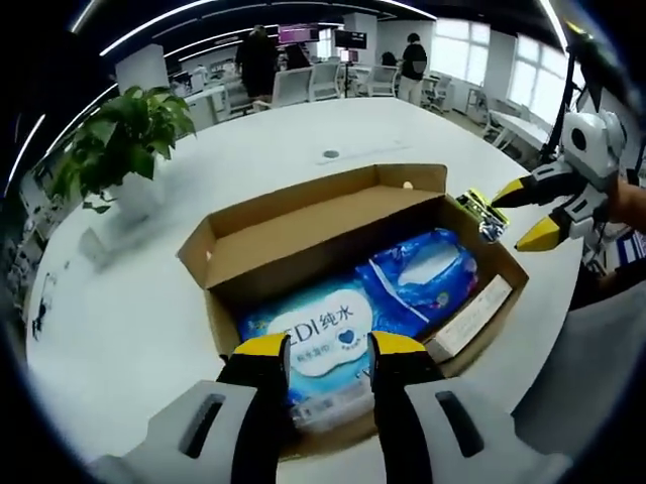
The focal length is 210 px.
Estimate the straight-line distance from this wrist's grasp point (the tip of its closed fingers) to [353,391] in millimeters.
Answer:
87

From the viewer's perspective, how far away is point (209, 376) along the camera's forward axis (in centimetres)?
18.1

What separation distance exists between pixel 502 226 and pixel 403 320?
313 mm

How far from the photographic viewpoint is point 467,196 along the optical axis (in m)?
0.376

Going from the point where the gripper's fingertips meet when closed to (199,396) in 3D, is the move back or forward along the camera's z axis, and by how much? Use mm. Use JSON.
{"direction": "back", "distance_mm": 79}

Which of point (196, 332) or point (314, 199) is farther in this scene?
point (314, 199)

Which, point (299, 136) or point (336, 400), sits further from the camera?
point (299, 136)

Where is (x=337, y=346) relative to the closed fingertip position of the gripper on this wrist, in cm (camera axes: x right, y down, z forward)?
(0.9, 5.2, 6.3)

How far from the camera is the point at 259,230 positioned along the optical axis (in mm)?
276

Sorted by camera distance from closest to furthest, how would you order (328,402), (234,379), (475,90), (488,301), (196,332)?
(234,379) → (328,402) → (488,301) → (196,332) → (475,90)

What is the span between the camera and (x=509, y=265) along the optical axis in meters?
0.177

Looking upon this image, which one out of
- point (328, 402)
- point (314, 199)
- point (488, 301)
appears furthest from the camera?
point (314, 199)

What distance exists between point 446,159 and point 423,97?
427.6 centimetres

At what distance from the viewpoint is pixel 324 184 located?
0.333 metres

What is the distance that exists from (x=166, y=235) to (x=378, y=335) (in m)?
0.415

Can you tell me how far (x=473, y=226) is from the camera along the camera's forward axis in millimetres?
213

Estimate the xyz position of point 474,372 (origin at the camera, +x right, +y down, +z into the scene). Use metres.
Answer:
(0.173, 0.160, 0.174)

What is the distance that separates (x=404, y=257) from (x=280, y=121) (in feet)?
2.282

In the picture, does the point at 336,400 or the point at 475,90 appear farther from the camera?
the point at 475,90

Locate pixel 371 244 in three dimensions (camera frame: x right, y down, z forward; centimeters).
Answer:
(4.5, 0.5, 22.8)

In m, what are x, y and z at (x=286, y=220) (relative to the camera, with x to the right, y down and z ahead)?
(-0.061, -0.026, 0.290)

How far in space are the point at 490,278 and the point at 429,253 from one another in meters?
0.091

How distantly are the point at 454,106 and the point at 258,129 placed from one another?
201.79 inches

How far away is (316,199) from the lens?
0.336 m

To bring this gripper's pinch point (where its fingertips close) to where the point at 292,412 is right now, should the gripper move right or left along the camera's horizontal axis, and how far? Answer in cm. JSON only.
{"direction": "left", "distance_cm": 2.9}

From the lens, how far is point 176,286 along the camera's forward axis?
0.843 ft

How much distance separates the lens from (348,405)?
13.7 centimetres
